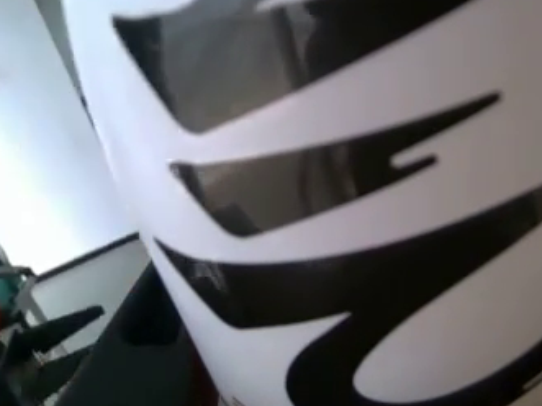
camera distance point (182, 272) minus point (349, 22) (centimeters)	2.3
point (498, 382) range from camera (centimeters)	6.4
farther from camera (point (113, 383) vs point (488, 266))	point (113, 383)
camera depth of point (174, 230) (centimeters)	6.2
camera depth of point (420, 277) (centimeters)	5.4
